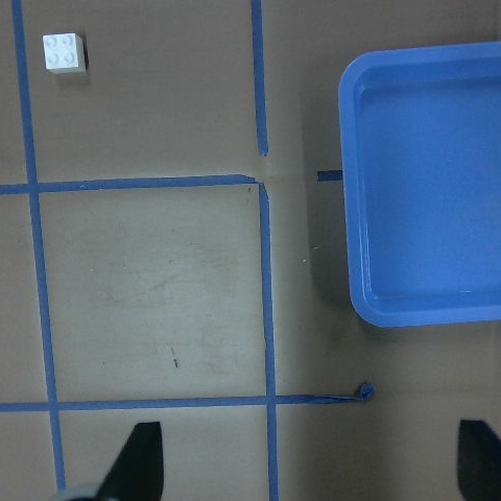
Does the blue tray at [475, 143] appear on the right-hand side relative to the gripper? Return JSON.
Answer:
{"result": true}
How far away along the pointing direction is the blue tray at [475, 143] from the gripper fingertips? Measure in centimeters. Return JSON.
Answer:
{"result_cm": 35.0}
